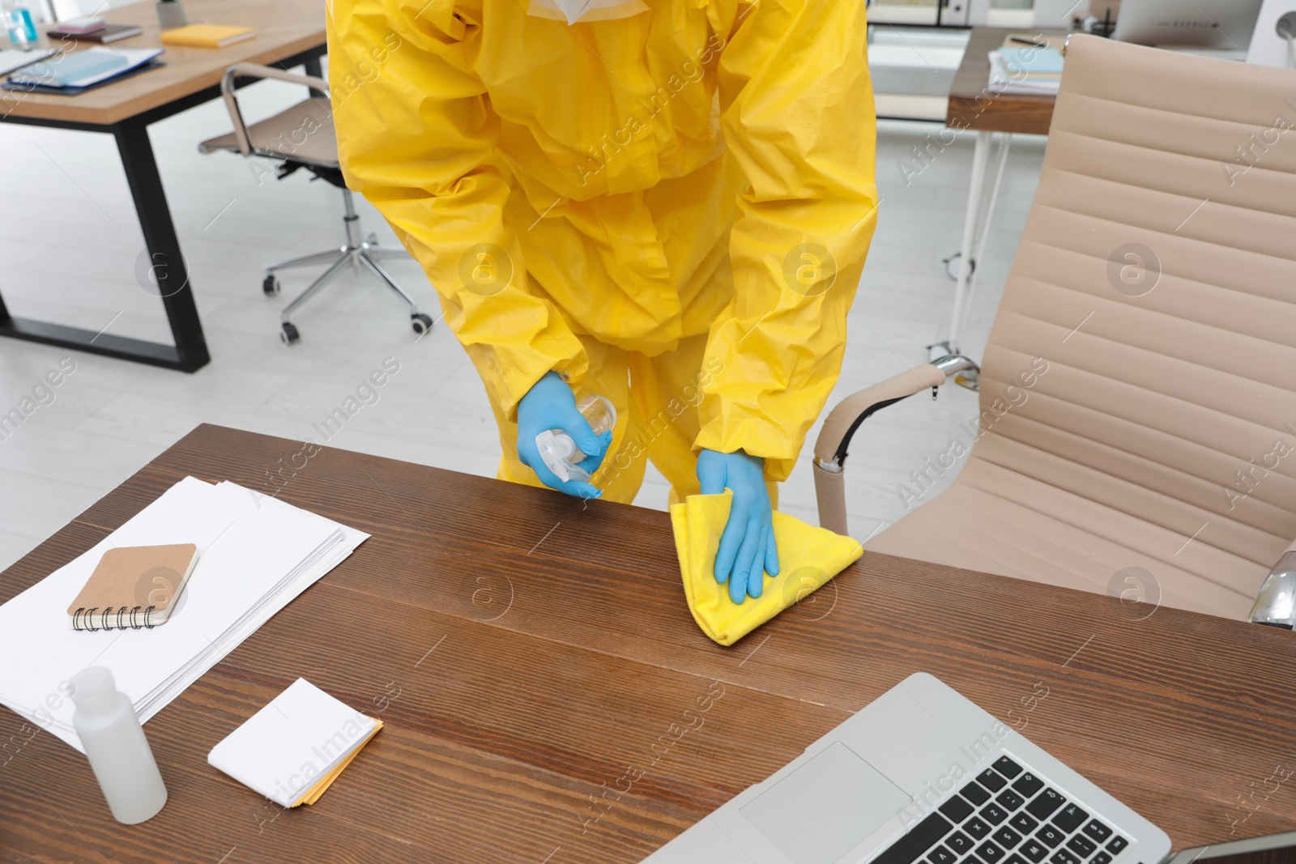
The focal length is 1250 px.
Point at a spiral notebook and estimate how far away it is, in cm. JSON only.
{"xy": [134, 587], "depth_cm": 125.4}
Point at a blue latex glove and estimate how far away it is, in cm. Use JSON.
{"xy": [743, 521], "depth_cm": 128.1}
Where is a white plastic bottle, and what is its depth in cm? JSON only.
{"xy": [117, 746], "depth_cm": 103.5}
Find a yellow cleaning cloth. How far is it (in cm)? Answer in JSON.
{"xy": [777, 593], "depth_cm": 122.9}
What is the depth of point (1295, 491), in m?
1.53
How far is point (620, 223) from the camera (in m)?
1.57
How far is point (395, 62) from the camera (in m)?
1.34
